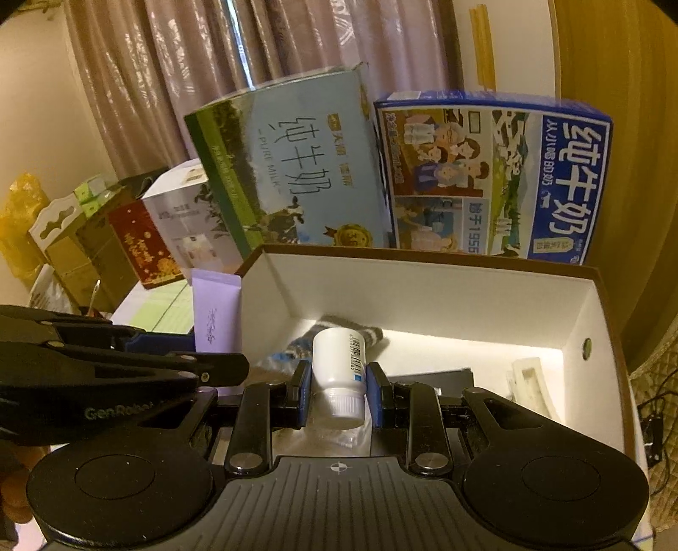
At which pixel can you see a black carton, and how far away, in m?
[445, 377], 0.228 m

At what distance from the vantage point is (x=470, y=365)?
30.4cm

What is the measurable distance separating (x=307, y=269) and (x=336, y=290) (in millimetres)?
39

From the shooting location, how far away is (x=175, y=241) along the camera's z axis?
43.8 centimetres

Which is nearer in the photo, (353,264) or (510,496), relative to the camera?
(510,496)

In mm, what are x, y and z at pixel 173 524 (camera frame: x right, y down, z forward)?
(-27, 37, 35)

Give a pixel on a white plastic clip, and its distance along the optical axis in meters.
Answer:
[529,381], 0.250 meters

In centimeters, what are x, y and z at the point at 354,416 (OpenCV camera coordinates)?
(0.6, 5.1, 12.4)

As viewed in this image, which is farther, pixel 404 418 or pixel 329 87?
pixel 329 87

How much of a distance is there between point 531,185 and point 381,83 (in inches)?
37.45

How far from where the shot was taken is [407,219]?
15.48 inches

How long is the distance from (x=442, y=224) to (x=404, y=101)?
161 millimetres

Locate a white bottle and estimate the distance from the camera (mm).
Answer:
(339, 368), 130 mm

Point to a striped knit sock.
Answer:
[373, 335]

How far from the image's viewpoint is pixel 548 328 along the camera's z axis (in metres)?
0.271

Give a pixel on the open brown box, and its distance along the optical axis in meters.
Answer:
(593,313), 0.209 meters

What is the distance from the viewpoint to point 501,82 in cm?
50.8

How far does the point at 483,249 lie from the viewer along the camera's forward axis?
15.24 inches

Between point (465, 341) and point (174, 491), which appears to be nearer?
point (174, 491)

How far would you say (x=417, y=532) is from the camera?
0.038m

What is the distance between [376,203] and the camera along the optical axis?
34.8cm

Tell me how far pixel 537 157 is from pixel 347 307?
28.1 cm
